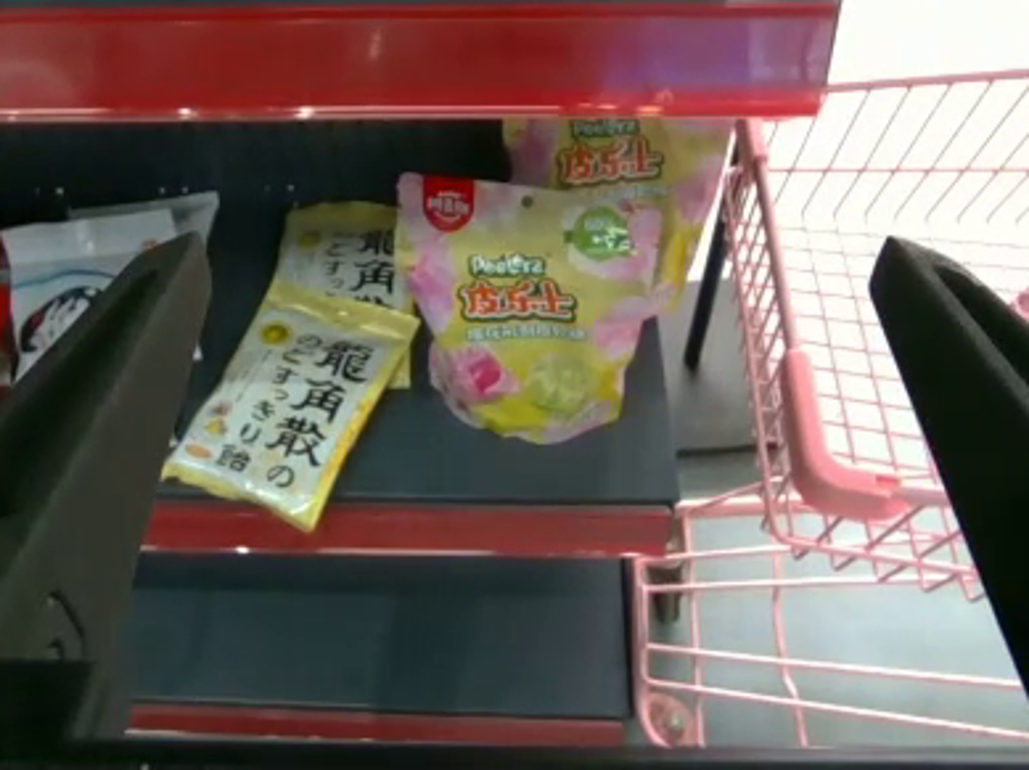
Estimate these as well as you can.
Would a ruler show the yellow bag at pixel [530, 257] as wider than 0.2m?
A: Yes B: No

B: No

